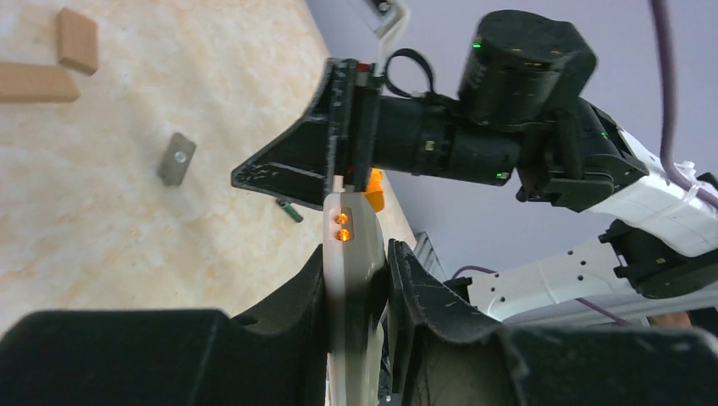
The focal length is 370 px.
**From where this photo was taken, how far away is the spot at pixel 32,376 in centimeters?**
about 3.0 cm

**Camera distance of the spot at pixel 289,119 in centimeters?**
about 55.7 cm

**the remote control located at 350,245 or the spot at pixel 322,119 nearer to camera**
the remote control located at 350,245

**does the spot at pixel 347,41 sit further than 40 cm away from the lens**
yes

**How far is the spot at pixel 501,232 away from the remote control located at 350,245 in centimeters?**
about 77.9 cm

